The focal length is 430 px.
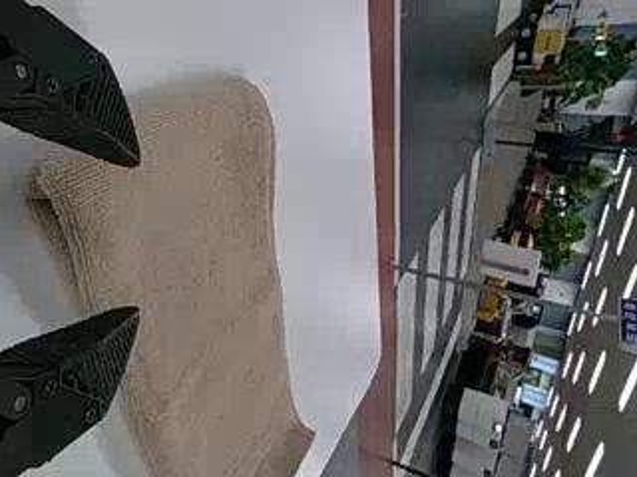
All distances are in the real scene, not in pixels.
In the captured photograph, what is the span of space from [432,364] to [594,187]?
7910mm

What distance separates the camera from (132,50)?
242 millimetres

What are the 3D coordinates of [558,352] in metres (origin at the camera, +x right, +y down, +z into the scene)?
(5.348, 2.563, 9.894)

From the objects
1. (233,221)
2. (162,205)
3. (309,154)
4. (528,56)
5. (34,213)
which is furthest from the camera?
(528,56)

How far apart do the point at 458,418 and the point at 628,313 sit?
5940 millimetres

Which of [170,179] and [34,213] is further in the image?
[170,179]

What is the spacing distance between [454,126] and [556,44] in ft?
14.173

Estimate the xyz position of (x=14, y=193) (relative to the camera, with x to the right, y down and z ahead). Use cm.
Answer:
(-14.9, -2.2, 20.1)

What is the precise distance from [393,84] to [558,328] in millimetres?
9207

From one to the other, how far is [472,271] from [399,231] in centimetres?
415.1

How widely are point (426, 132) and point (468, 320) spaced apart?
524.2cm

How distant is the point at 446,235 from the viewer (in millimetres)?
5290

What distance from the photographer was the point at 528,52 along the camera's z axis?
759.9cm

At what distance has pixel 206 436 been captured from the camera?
34.8 cm

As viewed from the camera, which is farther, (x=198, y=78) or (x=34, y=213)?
(x=198, y=78)

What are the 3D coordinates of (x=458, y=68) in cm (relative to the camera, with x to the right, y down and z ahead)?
(140.7, -171.7, 440.2)

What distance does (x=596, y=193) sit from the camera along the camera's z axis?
36.797ft

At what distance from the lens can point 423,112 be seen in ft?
11.969

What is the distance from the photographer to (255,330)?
384mm

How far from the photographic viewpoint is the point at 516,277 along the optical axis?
712.8 cm

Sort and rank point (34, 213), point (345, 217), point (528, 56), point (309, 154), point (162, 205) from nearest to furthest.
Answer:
point (34, 213), point (162, 205), point (309, 154), point (345, 217), point (528, 56)

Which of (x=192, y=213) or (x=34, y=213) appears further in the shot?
(x=192, y=213)

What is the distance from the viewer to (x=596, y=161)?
37.165ft
